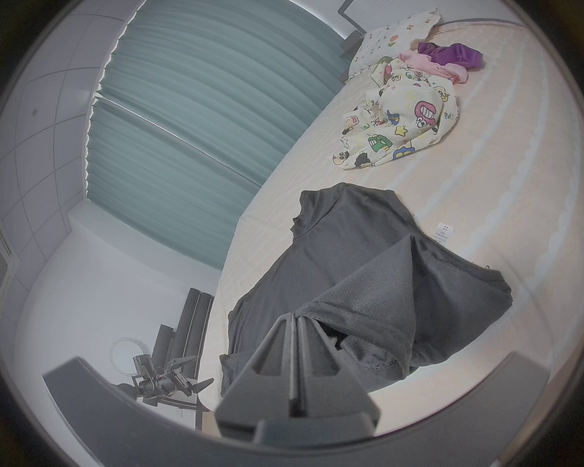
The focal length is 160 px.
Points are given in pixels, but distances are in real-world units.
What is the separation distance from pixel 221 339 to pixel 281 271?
0.417m

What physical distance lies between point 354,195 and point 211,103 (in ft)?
5.312

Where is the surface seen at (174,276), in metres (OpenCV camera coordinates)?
(-1.698, 0.614, 1.910)

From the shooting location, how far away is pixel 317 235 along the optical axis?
0.330m

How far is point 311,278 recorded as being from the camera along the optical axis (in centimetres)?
28.6

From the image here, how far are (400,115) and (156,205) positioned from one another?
242.2cm

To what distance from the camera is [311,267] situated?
300 millimetres

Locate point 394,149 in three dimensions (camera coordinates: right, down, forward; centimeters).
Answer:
(19.0, -15.5, 23.9)

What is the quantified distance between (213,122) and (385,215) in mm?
1676

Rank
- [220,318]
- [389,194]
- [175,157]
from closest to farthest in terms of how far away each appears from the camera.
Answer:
1. [389,194]
2. [220,318]
3. [175,157]

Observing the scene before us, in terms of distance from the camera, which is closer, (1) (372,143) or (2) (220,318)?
(1) (372,143)

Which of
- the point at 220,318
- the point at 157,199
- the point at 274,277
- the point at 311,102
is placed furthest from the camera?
the point at 157,199

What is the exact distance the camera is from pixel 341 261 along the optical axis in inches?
9.62

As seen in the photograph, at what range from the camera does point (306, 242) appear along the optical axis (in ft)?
1.149

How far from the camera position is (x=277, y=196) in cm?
74.8

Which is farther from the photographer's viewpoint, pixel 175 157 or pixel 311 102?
pixel 175 157

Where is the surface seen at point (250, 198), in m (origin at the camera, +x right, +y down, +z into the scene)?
(-0.477, -0.404, 1.755)

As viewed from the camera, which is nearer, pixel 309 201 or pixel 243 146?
pixel 309 201

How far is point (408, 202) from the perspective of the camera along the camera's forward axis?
194mm

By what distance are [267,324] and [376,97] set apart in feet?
1.677

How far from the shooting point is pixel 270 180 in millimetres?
1148

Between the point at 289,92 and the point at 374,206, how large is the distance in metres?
1.511

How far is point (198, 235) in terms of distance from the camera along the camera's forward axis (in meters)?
2.022
